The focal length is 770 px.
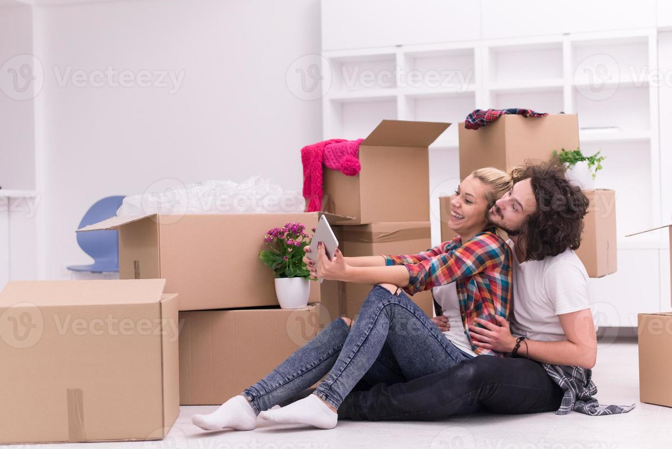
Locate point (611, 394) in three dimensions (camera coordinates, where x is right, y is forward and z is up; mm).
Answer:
(891, 2476, -549)

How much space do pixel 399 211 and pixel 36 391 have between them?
55.0 inches

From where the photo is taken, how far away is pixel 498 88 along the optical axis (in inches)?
158

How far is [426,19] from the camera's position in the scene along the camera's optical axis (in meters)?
4.12

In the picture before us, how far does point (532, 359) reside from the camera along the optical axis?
2041mm

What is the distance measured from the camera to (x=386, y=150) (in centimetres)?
279

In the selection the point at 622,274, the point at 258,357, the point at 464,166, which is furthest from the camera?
the point at 622,274

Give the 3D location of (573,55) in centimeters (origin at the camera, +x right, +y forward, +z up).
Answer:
(124, 401, 88)

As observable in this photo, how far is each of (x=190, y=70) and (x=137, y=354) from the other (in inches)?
121

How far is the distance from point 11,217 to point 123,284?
299cm

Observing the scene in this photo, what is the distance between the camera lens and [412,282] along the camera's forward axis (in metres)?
2.04

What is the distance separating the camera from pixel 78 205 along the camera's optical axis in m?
4.93

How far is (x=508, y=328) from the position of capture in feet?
6.71

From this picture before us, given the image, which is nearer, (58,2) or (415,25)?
(415,25)

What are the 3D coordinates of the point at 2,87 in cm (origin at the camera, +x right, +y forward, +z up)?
(-212, 491, 87)

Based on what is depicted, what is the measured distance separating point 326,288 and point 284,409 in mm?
923

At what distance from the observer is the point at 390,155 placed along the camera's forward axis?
2799 mm

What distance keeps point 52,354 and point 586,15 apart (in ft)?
10.2

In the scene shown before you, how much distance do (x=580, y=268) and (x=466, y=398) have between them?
45cm

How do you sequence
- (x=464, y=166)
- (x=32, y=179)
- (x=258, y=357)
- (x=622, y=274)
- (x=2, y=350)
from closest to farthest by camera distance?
1. (x=2, y=350)
2. (x=258, y=357)
3. (x=464, y=166)
4. (x=622, y=274)
5. (x=32, y=179)

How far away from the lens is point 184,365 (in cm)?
241

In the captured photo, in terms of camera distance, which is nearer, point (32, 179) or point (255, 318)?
point (255, 318)

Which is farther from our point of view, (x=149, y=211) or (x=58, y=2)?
(x=58, y=2)
